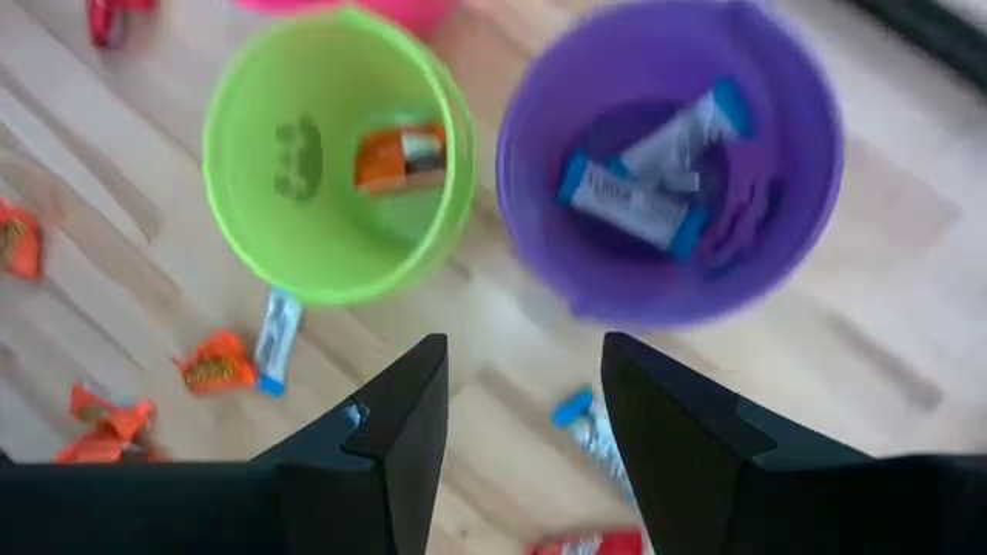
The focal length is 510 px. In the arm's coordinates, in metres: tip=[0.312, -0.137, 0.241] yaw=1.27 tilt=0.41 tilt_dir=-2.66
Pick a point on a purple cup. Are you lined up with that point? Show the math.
Purple cup: pixel (677, 170)
Spot straight below the gripper: (599, 294)
Gap right in the picture ≈ 0.039 m
Gap up in the picture ≈ 0.070 m
Picture right, in the arm's axes = (cos(yaw), sin(yaw)) = (cos(1.27), sin(1.27)) = (0.296, 0.955)
Picture up, in the arm's axes = (-sin(yaw), cos(yaw)) = (-0.955, 0.296)
Move = gap right × picture right + gap up × picture up = 0.039 × (0.296, 0.955) + 0.070 × (-0.955, 0.296) = (-0.055, 0.058) m
Goal = tip + move = (0.312, -0.137) + (-0.055, 0.058) = (0.257, -0.079) m
Distance to move = √((-0.055)² + 0.058²) = 0.080 m
Lined up (within 0.02 m)? 0.080 ≥ 0.02, so no
